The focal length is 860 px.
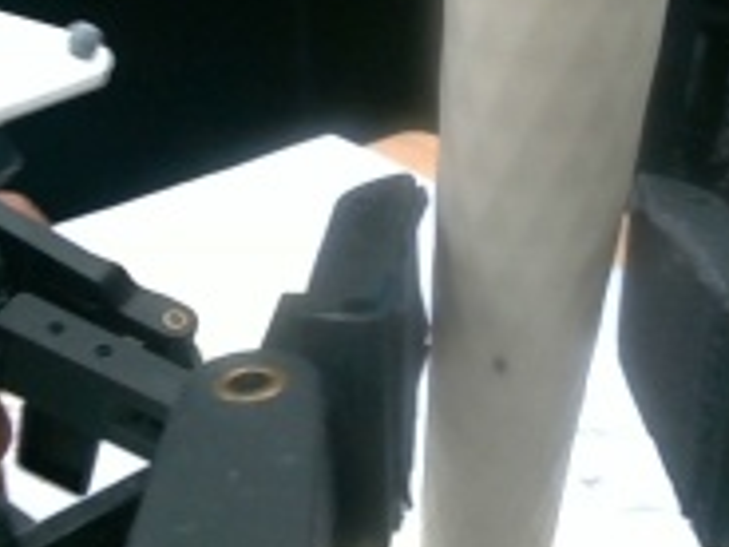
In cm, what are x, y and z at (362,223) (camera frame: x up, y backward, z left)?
(0.5, -9.4, 0.0)

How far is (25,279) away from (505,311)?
0.13 metres

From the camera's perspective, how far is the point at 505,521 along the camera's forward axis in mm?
120

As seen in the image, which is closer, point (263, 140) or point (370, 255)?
point (370, 255)

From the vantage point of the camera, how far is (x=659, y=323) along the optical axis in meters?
0.09

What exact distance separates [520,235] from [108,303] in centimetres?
12.0

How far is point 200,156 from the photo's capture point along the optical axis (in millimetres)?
1445

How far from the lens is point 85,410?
0.18 m

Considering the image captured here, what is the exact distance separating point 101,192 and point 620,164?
52.26 inches

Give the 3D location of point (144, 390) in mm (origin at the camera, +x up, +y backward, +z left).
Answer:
(-23, -177, 43)

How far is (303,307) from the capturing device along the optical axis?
80mm

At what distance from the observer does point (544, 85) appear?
8.2 cm

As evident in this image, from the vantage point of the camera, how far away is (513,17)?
0.08m

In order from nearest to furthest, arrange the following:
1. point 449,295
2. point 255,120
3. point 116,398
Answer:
point 449,295 → point 116,398 → point 255,120

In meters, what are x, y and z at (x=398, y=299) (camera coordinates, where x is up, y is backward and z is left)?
(-0.002, -0.081, -0.003)

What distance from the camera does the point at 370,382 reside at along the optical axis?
3.10 inches

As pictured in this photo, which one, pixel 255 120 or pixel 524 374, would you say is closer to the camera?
pixel 524 374

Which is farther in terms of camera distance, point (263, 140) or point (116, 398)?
point (263, 140)

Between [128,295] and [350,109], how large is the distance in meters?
1.48

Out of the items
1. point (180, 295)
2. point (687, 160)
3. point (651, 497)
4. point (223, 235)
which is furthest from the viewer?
point (687, 160)

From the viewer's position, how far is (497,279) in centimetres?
9.4

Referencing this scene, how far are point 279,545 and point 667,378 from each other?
0.05m

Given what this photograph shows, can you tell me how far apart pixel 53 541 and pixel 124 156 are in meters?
1.34
